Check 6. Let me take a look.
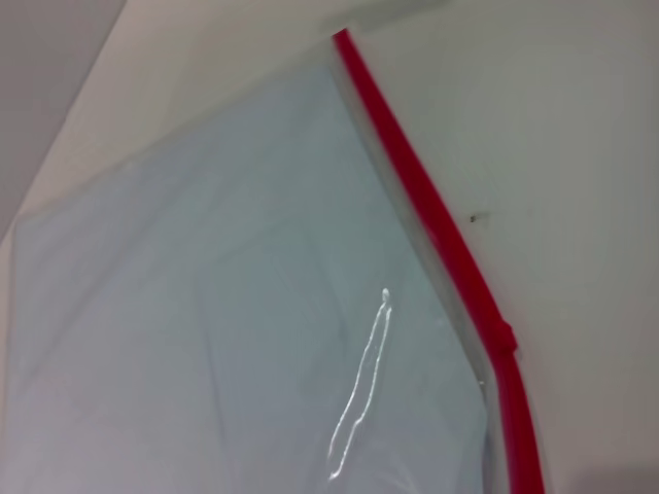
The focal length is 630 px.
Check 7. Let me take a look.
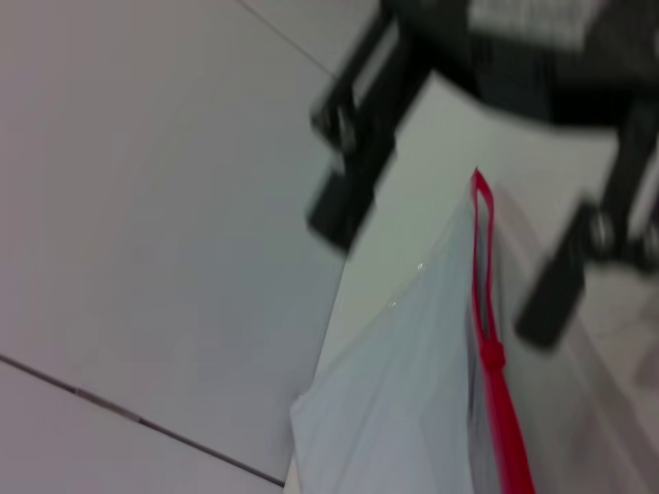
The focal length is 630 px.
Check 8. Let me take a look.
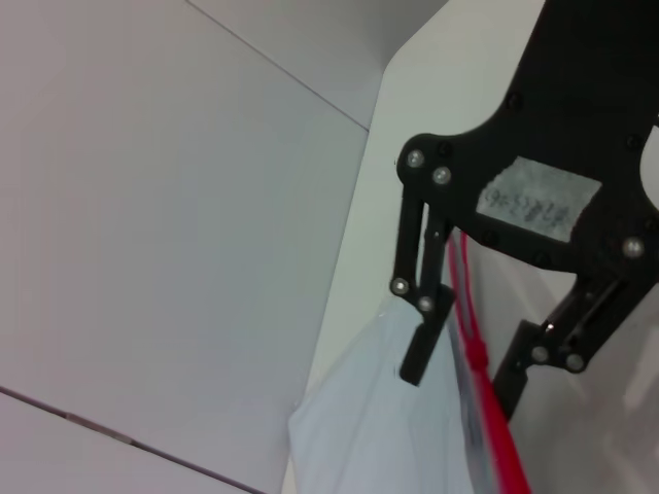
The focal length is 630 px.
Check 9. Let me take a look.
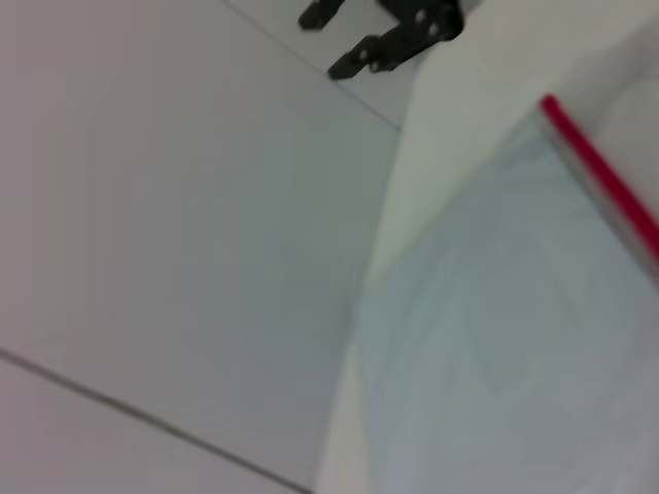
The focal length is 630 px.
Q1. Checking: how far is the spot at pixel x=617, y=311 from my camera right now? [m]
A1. 0.298

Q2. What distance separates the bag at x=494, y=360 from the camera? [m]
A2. 0.359

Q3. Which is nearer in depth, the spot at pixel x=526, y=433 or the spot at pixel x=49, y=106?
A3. spot at pixel x=526, y=433

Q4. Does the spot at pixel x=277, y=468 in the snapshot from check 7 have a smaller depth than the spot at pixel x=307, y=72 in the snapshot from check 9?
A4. yes

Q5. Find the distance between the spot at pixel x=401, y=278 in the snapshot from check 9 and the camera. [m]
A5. 0.505

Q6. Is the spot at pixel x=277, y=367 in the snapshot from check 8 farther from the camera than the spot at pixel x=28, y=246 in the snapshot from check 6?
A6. yes

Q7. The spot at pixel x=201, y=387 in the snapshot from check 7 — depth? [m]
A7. 0.444

